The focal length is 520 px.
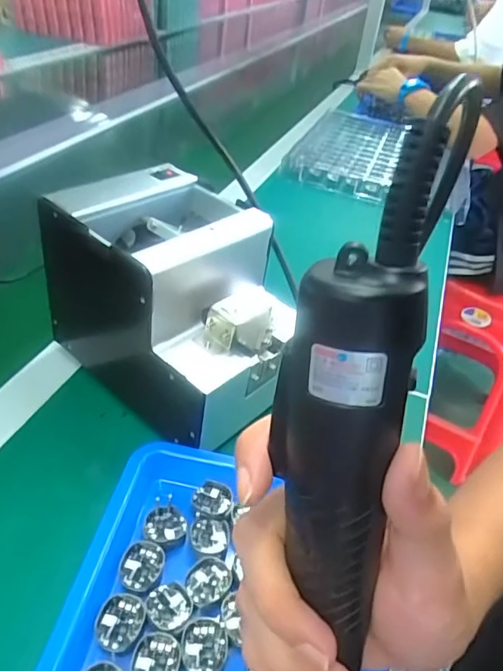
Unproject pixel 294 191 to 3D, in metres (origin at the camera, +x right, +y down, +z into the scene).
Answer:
(0.070, -0.235, 0.855)

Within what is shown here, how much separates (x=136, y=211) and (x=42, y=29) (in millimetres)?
1719

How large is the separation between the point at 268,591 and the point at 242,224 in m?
0.271

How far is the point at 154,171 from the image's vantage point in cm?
43.1

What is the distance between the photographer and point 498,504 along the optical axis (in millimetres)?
294

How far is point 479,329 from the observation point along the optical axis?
1.173 metres

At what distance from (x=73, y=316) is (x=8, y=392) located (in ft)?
0.262

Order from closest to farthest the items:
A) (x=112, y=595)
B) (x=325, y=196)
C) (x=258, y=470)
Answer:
(x=258, y=470), (x=112, y=595), (x=325, y=196)

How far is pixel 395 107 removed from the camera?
4.126 feet

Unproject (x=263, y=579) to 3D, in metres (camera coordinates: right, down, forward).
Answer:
(0.004, 0.088, 0.188)

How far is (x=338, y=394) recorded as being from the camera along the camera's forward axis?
0.147m

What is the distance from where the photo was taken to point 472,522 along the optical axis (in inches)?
11.10

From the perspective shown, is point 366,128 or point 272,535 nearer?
point 272,535

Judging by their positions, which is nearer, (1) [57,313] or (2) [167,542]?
(2) [167,542]

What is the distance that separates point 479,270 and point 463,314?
0.353 feet

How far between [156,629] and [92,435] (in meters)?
0.160

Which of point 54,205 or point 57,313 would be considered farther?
point 57,313

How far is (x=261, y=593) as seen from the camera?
18.6 centimetres

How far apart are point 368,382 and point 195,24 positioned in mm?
2582

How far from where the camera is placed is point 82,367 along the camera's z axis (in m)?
0.450

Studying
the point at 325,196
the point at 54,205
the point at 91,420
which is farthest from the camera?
the point at 325,196

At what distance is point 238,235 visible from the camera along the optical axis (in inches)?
15.22

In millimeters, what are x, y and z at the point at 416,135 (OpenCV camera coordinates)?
(42, -51, 133)
